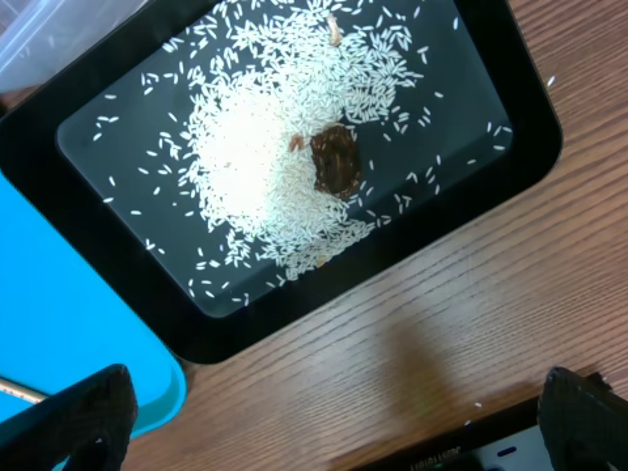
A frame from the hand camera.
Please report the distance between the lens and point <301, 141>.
25.9 cm
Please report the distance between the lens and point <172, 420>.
35.8 cm
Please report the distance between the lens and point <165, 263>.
30.2 cm
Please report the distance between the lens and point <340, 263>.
29.2 cm
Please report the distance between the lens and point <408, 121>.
26.1 cm
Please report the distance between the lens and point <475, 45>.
24.4 cm
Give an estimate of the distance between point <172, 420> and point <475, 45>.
35.9 cm
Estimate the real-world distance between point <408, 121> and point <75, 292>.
25.9 cm
